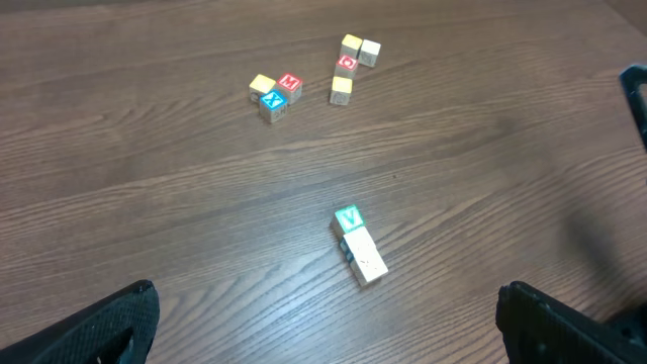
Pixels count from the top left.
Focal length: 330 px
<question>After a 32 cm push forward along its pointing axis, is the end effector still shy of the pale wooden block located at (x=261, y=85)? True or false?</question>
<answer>true</answer>
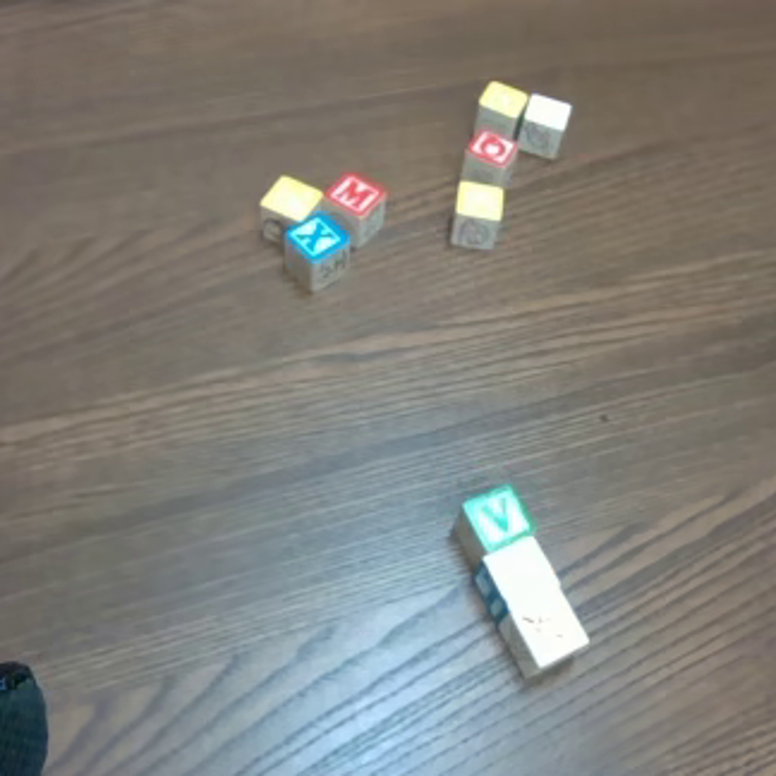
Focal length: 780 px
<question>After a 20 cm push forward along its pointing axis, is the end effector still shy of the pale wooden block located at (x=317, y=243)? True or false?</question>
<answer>true</answer>
